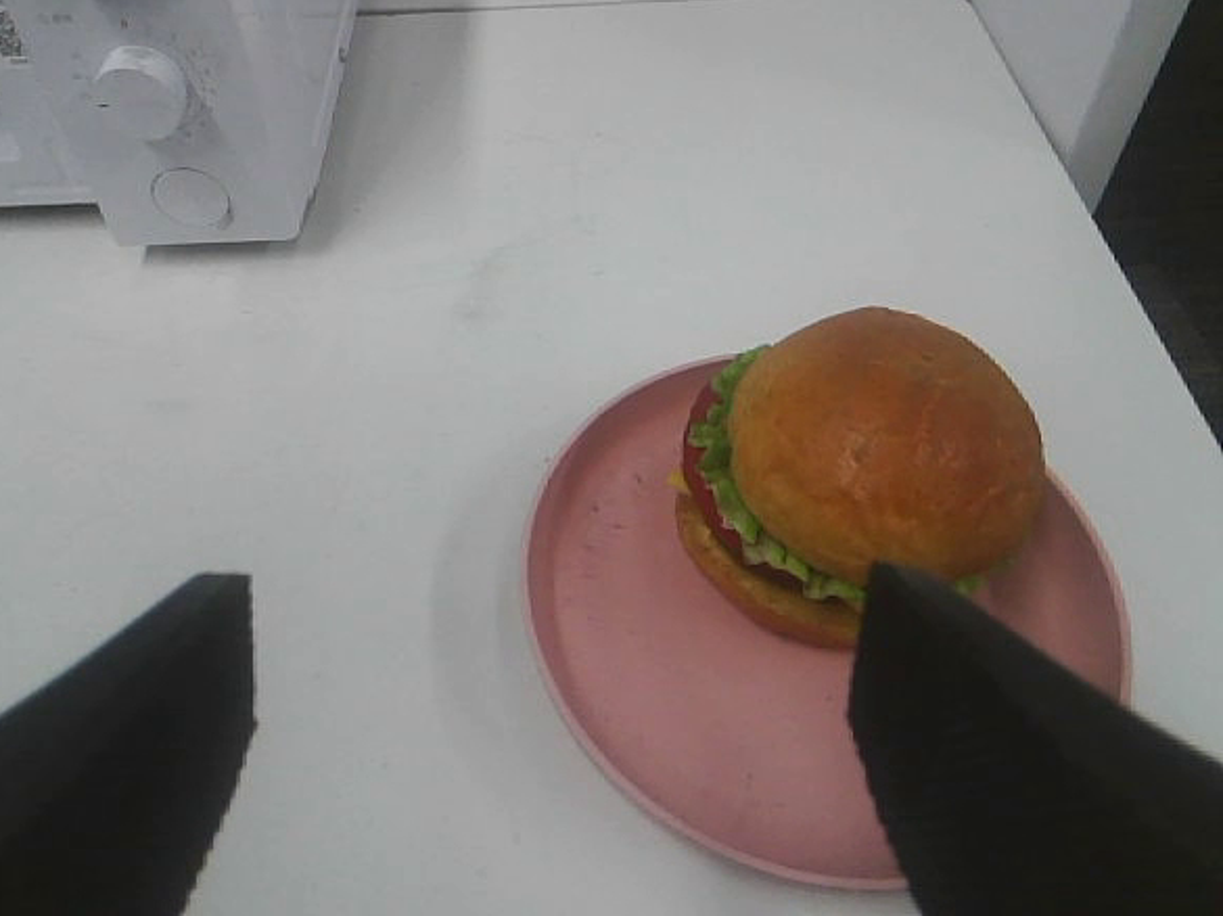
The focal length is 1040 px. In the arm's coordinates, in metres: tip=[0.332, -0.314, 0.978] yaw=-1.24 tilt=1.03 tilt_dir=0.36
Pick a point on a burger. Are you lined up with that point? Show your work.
Burger: pixel (864, 473)
Where the gripper would land if it went straight down: below the picture
Gap right in the picture ~ 0.094 m
Gap up in the picture ~ 0.124 m
Picture right, in the arm's axes = (cos(yaw), sin(yaw)) = (cos(-1.24), sin(-1.24)) = (0.325, -0.946)
Picture up, in the arm's axes = (-sin(yaw), cos(yaw)) = (0.946, 0.325)
Move = gap right * picture right + gap up * picture up = 0.094 * (0.325, -0.946) + 0.124 * (0.946, 0.325) = (0.148, -0.049) m
Target = tip + move = (0.332, -0.314) + (0.148, -0.049) = (0.480, -0.363) m
Length of the move = sqrt(0.148**2 + (-0.049)**2) = 0.156 m
Lined up (within 0.02 m)? 0.156 >= 0.02, so no
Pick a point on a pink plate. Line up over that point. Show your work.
Pink plate: pixel (619, 645)
Where the gripper would land if it went straight down: below the picture
Gap right in the picture ~ 0.021 m
Gap up in the picture ~ 0.108 m
Picture right, in the arm's axes = (cos(yaw), sin(yaw)) = (cos(-1.24), sin(-1.24)) = (0.325, -0.946)
Picture up, in the arm's axes = (-sin(yaw), cos(yaw)) = (0.946, 0.325)
Move = gap right * picture right + gap up * picture up = 0.021 * (0.325, -0.946) + 0.108 * (0.946, 0.325) = (0.109, 0.015) m
Target = tip + move = (0.332, -0.314) + (0.109, 0.015) = (0.441, -0.299) m
Length of the move = sqrt(0.109**2 + 0.015**2) = 0.110 m
Lined up to begin with (within 0.02 m)? 0.110 >= 0.02, so no
